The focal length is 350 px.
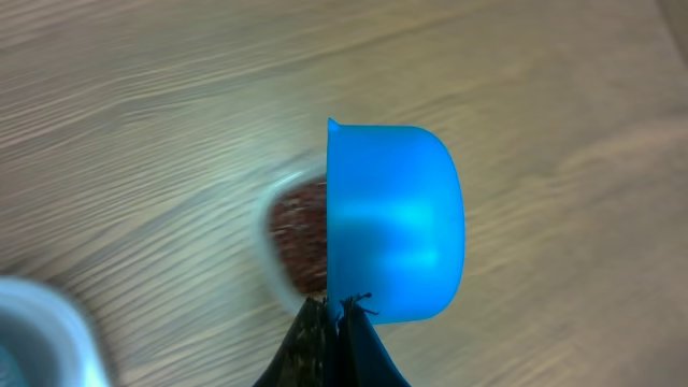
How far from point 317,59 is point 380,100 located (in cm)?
7.6

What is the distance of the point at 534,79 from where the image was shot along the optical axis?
40.7 cm

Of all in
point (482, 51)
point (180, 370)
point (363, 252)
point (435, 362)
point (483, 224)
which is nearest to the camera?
point (363, 252)

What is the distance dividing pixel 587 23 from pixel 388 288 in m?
0.502

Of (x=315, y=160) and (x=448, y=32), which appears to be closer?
(x=315, y=160)

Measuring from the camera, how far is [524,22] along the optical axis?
0.413 m

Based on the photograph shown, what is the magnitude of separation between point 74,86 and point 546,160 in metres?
0.485

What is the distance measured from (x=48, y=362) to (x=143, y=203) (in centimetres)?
13.2

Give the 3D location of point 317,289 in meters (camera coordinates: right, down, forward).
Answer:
(-0.019, 0.080, 0.284)

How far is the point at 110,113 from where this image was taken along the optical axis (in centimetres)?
31.1

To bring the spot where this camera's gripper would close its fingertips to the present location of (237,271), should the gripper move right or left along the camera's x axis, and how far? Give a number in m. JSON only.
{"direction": "left", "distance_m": 0.095}

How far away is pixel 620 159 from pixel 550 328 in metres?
0.222

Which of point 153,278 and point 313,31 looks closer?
point 153,278

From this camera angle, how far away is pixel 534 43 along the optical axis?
413 mm

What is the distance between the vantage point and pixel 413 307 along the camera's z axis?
0.107m

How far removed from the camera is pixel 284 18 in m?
0.354

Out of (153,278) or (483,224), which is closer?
(153,278)

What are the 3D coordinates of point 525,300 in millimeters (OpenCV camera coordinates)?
(198, 117, 373)

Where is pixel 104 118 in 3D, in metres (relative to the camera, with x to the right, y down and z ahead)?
(-0.212, -0.066, 0.310)

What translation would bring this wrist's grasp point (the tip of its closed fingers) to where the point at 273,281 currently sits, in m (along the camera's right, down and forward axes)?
(-0.049, 0.030, 0.160)

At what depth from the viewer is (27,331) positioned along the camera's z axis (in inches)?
9.75

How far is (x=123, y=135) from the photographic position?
31.1 cm

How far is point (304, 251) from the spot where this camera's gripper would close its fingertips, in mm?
190

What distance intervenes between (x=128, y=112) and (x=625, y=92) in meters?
0.563

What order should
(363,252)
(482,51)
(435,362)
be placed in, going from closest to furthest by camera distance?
(363,252), (435,362), (482,51)

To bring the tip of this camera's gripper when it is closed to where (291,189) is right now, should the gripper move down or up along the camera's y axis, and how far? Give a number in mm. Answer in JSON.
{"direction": "up", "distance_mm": 37}

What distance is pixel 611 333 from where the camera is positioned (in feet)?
1.277
